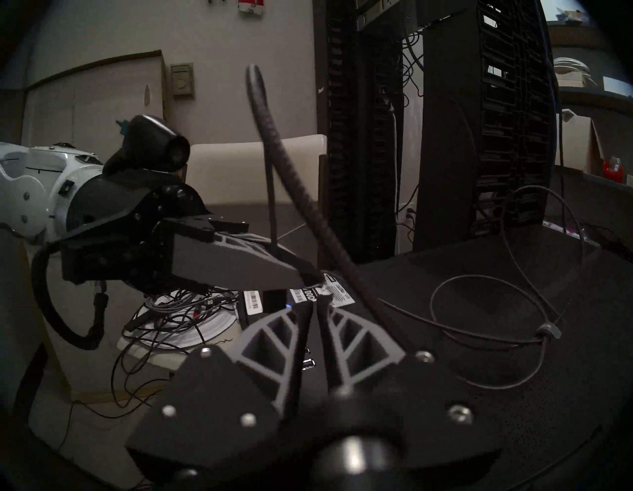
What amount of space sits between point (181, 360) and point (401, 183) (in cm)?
118.0

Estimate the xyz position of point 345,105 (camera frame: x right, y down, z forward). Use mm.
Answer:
(127, -537, 923)

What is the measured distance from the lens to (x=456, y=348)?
0.182m

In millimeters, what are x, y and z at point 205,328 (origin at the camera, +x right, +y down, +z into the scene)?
(-244, 198, 519)

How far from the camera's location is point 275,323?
0.310ft

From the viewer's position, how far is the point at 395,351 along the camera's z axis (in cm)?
7.7

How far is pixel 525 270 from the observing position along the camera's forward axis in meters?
0.286

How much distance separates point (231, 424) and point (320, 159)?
2.290ft

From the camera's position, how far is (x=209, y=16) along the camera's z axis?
749 millimetres

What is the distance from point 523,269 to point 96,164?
495 mm

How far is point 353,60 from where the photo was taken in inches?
33.67

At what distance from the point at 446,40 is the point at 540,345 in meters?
0.490

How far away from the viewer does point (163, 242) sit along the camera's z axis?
0.440 feet

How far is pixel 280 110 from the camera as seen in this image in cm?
95.5

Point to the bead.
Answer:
(548, 331)

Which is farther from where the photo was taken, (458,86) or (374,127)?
(374,127)

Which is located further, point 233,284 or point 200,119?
point 200,119

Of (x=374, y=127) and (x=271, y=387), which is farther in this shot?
(x=374, y=127)
